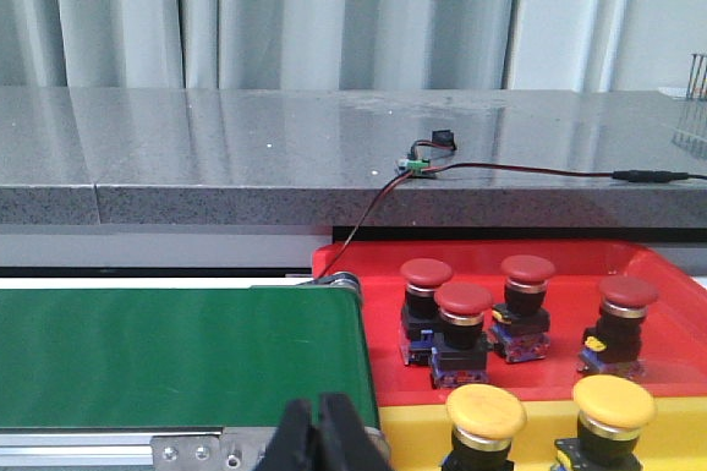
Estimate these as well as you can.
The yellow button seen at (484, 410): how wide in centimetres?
3.6
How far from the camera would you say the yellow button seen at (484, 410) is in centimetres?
28.9
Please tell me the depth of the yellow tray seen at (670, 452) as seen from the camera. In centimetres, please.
36.6
